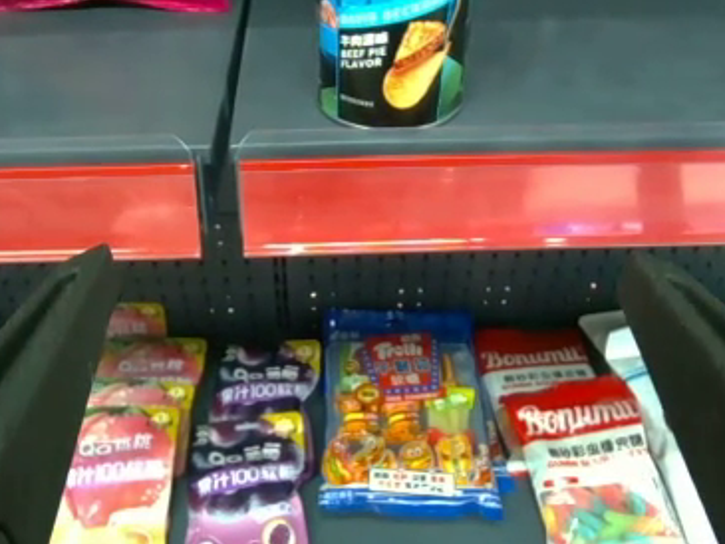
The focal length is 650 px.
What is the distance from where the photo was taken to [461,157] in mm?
263

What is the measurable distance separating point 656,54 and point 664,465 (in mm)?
409

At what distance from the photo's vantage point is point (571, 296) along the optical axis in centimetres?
74.2

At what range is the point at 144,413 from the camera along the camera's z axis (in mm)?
586

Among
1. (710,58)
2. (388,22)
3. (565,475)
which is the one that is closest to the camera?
(388,22)

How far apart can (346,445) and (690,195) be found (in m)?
0.39

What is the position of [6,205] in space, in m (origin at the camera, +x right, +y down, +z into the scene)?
(-0.144, -0.027, 0.257)

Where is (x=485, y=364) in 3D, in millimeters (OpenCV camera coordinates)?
(126, 95, 676)

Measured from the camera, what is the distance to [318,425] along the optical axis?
615mm

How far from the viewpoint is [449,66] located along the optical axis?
26.8cm

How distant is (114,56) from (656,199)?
27.2cm

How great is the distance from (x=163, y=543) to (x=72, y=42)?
39.3 cm

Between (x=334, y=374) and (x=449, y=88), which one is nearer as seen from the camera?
(x=449, y=88)

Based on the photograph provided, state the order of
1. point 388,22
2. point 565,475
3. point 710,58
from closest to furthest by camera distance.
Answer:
point 388,22, point 710,58, point 565,475

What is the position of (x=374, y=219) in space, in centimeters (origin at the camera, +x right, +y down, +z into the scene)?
(0.5, -2.1, 26.7)

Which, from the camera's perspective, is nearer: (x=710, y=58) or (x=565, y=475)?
(x=710, y=58)

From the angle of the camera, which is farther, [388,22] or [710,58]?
[710,58]

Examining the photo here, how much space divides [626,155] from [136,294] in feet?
1.81

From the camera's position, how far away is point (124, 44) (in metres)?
0.35

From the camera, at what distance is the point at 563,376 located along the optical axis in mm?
659

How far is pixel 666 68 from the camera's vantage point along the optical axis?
0.34 m

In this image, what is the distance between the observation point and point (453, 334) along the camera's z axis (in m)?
0.70

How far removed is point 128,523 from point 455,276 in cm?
40.9
